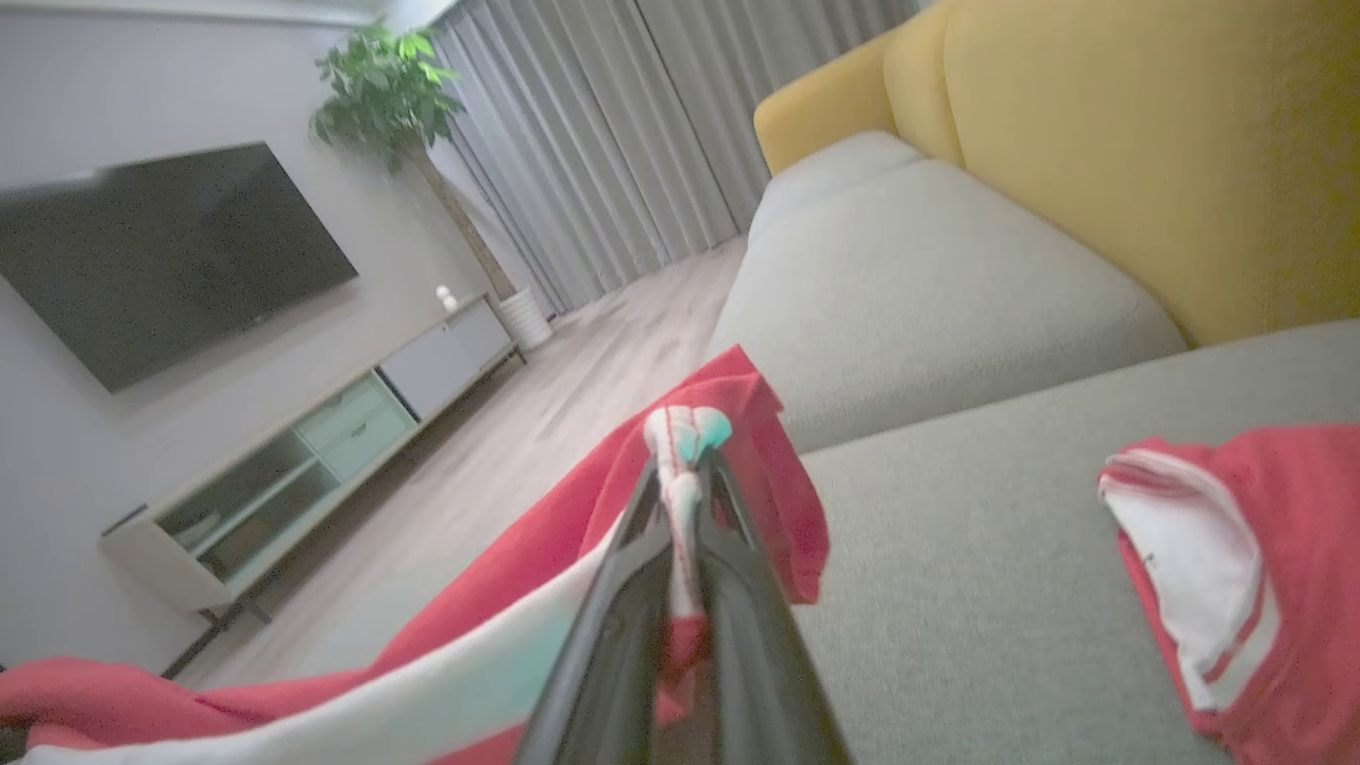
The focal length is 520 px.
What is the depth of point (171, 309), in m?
1.842
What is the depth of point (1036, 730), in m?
0.213
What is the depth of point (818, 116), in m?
2.343
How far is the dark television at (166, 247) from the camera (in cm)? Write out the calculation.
Physical span ≈ 72.6 cm
Endpoints: (126, 165), (213, 345)
Apparent span = sqrt((213 - 126)^2 + (345 - 165)^2) = 200 px
Distance from the camera = focal length * physical span / apparent span = 520 * 72.6 / 200 = 188.8 cm
